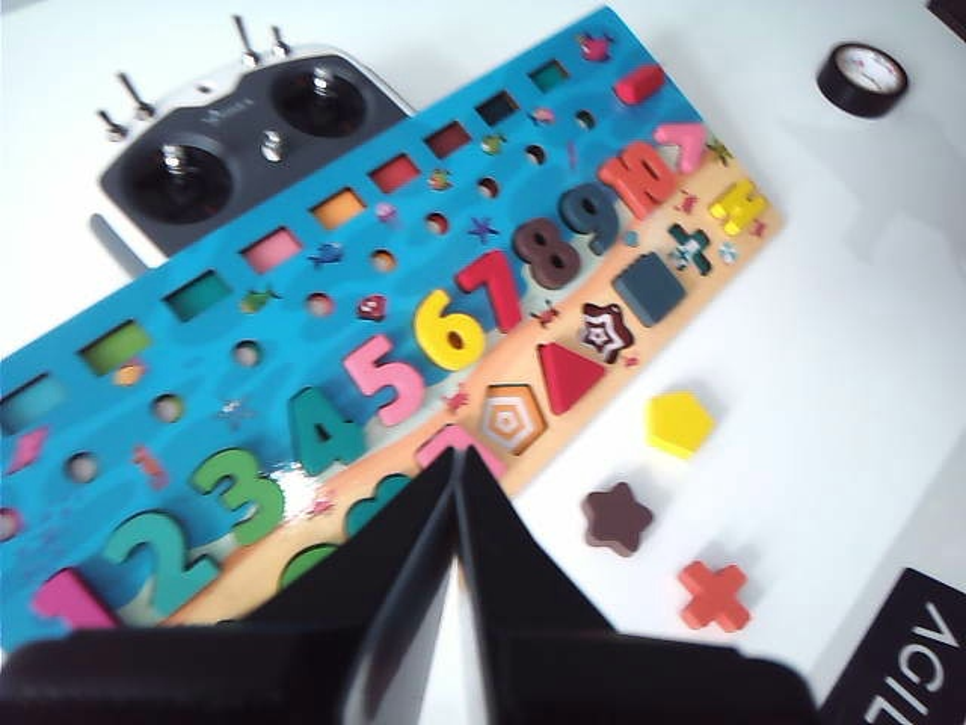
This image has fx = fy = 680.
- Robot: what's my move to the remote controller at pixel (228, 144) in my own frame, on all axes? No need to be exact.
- Left 0.14 m; up 0.02 m; forward 0.24 m.
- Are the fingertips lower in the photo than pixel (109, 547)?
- No.
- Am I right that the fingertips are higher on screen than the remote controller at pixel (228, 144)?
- No.
